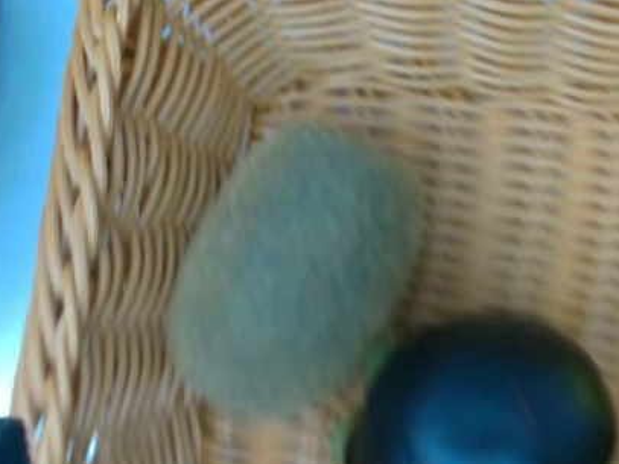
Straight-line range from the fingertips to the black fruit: 3.3 in.
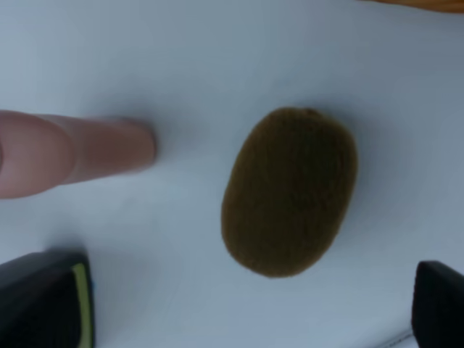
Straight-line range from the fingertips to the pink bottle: 3.1 in.
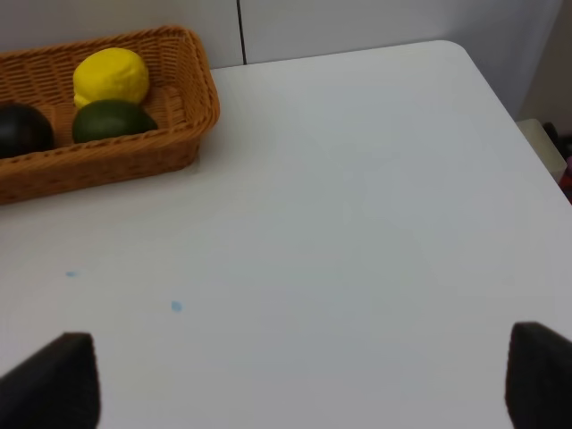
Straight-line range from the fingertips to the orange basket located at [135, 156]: 15.8 in.
